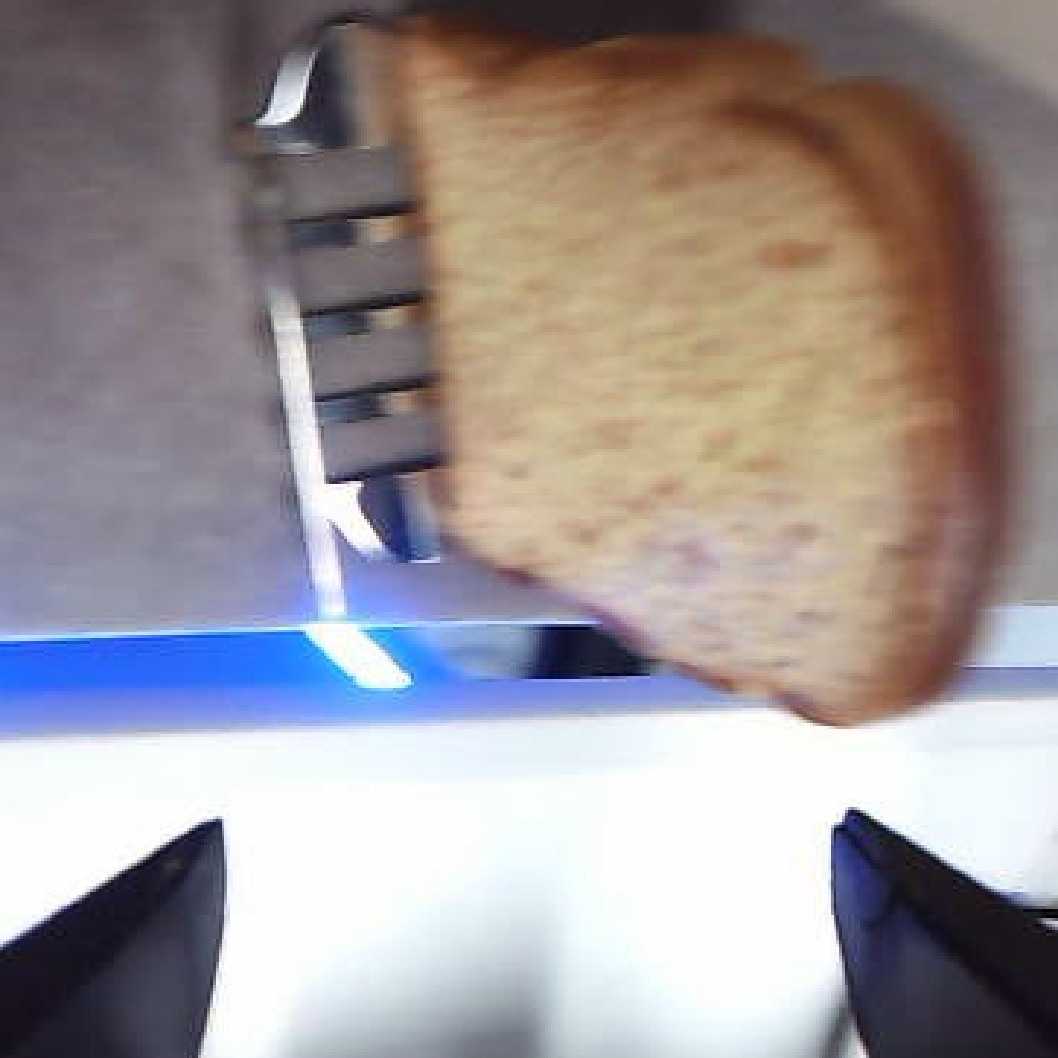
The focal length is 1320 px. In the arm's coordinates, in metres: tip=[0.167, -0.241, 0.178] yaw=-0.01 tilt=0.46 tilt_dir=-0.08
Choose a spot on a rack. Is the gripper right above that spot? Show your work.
Rack: pixel (342, 298)
Going straight down, the gripper lands at: (162, 441)
Error right in the image ≈ 0.041 m
Error up in the image ≈ 0.026 m
Image right, in the arm's axes = (cos(yaw), sin(yaw)) = (cos(-0.01), sin(-0.01)) = (1.000, -0.010)
Image up, in the arm's axes = (-sin(yaw), cos(yaw)) = (0.010, 1.000)
Move = error right × image right + error up × image up = 0.041 × (1.000, -0.010) + 0.026 × (0.010, 1.000) = (0.041, 0.026) m
New position = tip + move = (0.167, -0.241) + (0.041, 0.026) = (0.208, -0.215) m
Distance to move = √(0.041² + 0.026²) = 0.049 m
Lined up (within 0.02 m)? 0.049 ≥ 0.02, so no
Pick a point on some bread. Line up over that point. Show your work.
Bread: pixel (715, 359)
Going straight down, the gripper lands at: (162, 441)
Error right in the image ≈ 0.070 m
Error up in the image ≈ 0.029 m
Image right, in the arm's axes = (cos(yaw), sin(yaw)) = (cos(-0.01), sin(-0.01)) = (1.000, -0.010)
Image up, in the arm's axes = (-sin(yaw), cos(yaw)) = (0.010, 1.000)
Move = error right × image right + error up × image up = 0.070 × (1.000, -0.010) + 0.029 × (0.010, 1.000) = (0.070, 0.028) m
New position = tip + move = (0.167, -0.241) + (0.070, 0.028) = (0.237, -0.213) m
Distance to move = √(0.070² + 0.028²) = 0.075 m
Lined up to begin with (within 0.02 m)? 0.075 ≥ 0.02, so no
